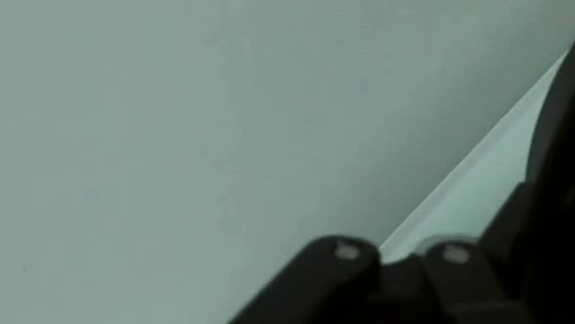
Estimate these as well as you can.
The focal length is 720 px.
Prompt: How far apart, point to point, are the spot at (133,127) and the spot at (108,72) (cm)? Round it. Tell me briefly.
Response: The spot at (108,72) lies at a distance from the spot at (133,127) of about 2 cm.

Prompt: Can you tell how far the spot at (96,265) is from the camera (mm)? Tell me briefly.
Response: From the lens, the spot at (96,265) is about 230 mm away.

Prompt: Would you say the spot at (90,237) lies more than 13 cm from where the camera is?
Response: yes

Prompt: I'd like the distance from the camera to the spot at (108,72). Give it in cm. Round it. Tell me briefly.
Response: The spot at (108,72) lies at roughly 21 cm from the camera.

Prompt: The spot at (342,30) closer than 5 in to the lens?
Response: no

